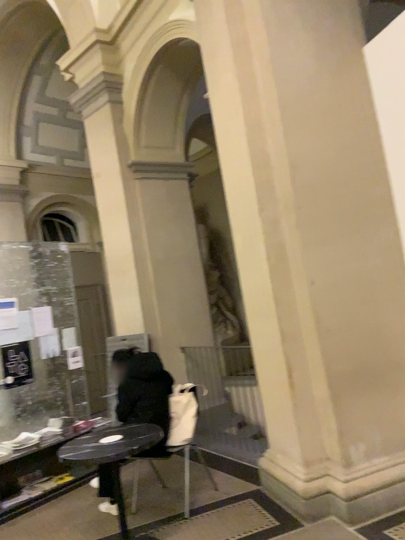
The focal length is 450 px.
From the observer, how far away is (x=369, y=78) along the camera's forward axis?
326 centimetres

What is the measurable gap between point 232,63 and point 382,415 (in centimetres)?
263

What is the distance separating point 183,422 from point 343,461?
4.02 feet

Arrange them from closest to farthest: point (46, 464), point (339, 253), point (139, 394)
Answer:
point (339, 253) → point (139, 394) → point (46, 464)

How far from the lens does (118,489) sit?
3135 millimetres

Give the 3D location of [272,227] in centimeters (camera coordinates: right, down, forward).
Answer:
(49, -25, 310)

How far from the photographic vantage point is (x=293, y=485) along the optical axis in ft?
9.73

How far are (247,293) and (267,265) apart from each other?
0.41 meters

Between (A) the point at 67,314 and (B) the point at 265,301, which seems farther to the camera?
(A) the point at 67,314

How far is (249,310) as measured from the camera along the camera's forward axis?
11.3ft

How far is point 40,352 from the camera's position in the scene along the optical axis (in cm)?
459

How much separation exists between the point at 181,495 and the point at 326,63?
3386 millimetres

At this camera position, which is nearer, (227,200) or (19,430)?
(227,200)

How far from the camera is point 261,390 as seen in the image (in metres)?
3.45

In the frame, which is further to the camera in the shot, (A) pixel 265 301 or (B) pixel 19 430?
(B) pixel 19 430

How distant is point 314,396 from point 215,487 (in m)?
1.25

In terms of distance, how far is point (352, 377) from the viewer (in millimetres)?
2936

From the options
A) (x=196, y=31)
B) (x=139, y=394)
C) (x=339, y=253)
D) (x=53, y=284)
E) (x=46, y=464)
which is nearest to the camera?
(x=339, y=253)

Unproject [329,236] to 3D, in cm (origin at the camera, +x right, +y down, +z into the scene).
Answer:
(86, -19, 302)

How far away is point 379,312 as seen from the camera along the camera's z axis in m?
3.07

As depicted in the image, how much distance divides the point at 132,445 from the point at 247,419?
218cm

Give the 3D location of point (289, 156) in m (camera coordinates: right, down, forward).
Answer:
(0.59, -0.72, 3.00)

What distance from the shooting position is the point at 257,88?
10.3 ft
